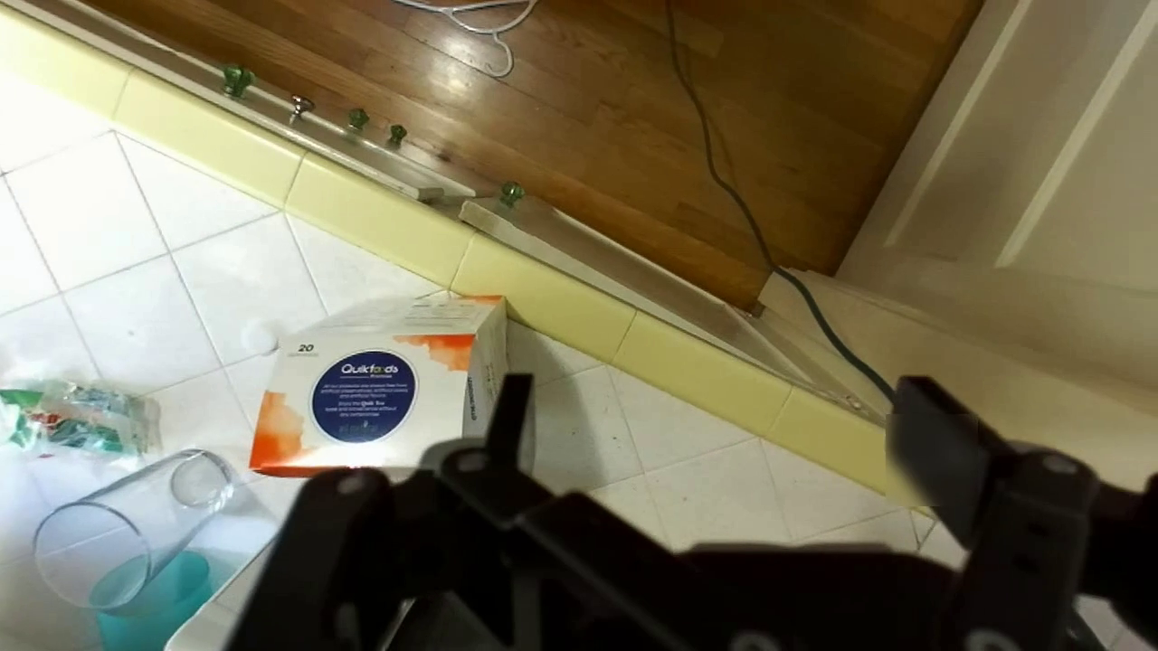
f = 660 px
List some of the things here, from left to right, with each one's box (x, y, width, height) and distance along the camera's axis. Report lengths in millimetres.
- clear plastic bag: [0, 381, 159, 77]; 586 mm
- clear drinking glass: [34, 449, 201, 160]; 489 mm
- teal plastic cup: [91, 551, 123, 100]; 558 mm
- green glass knob: [223, 64, 32, 35]; 686 mm
- white orange cardboard box: [250, 295, 257, 181]; 425 mm
- white door: [838, 0, 320, 389]; 948 mm

